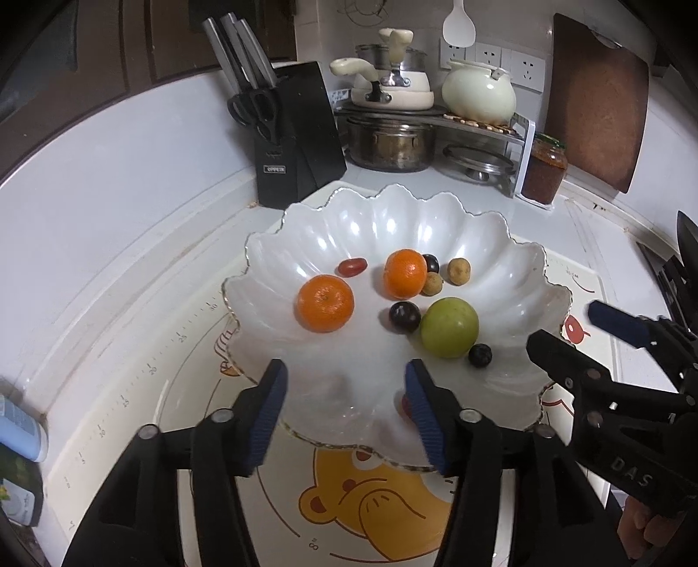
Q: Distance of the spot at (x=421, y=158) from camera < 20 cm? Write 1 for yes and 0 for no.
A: 0
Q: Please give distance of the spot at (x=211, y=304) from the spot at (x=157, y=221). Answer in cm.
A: Roughly 16.2 cm.
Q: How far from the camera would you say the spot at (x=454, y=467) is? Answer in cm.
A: The camera is 6.0 cm from the spot at (x=454, y=467).
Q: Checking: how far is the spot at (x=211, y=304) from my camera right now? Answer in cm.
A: Around 27.4 cm.
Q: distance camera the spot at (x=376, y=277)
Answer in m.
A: That's 0.276 m.
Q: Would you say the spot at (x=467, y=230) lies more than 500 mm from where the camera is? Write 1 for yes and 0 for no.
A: 0
